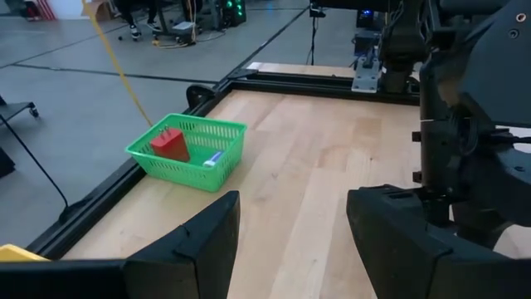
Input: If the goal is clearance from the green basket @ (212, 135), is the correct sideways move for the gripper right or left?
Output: right
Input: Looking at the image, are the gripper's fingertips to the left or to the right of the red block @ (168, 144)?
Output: right
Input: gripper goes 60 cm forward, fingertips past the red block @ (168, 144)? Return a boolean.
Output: true
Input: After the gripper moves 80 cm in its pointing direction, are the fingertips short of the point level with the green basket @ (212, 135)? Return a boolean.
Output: false
